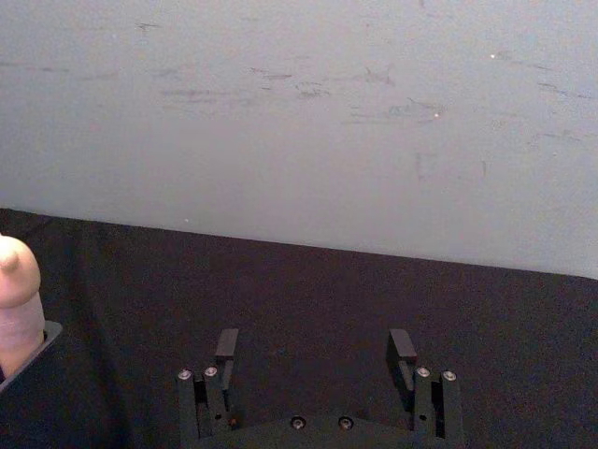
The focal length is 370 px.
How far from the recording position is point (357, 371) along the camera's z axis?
0.906 ft

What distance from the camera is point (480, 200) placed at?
0.375 meters

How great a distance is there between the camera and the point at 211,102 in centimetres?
37.1

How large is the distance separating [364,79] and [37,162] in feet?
1.297

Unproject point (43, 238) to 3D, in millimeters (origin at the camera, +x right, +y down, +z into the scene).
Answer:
(-287, 16, 414)

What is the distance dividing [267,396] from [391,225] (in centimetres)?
22.7

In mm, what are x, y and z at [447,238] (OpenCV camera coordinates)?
(165, 15, 402)

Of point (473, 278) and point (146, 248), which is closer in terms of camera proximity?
point (473, 278)

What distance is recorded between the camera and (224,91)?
36.4 cm

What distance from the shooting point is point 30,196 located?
0.469 meters

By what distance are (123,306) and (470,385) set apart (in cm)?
29.1

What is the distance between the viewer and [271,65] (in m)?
0.344

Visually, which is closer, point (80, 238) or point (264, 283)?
point (264, 283)

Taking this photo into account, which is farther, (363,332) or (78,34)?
(78,34)

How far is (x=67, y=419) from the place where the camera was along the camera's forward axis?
0.235 meters

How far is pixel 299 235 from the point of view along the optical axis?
0.430 meters

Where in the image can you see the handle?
(18,299)

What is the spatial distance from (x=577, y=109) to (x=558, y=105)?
1.7 centimetres
